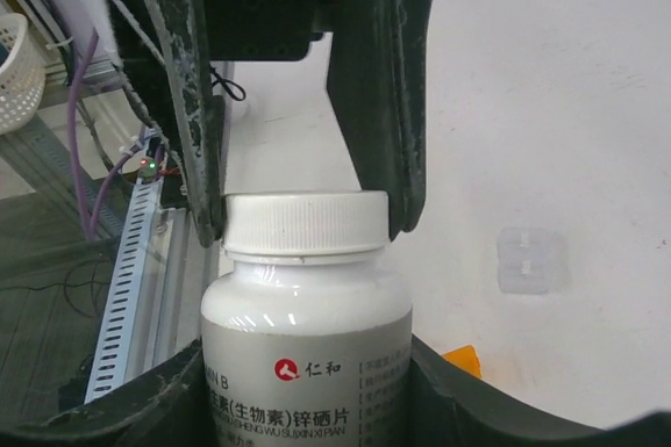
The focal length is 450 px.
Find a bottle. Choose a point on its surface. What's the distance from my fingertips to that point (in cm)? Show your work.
Where the fingertips would meet: pixel (310, 334), depth ≈ 14.9 cm
Bottle: pixel (306, 326), depth ≈ 8.9 cm
Forward = object depth − fingertip depth = 8.9 − 14.9 = -6.0 cm
Right of the fingertips ≈ 0.0 cm
Down from the fingertips ≈ -0.9 cm
Distance = √(forward² + right² + down²) = √((-6.0)² + 0.0² + (-0.9)²) = 6.1 cm
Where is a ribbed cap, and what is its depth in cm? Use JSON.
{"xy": [285, 224], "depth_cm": 9.1}
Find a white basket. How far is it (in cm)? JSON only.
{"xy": [1, 103], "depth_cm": 66.7}
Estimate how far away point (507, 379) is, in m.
0.355
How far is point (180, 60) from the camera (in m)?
0.090
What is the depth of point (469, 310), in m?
0.392
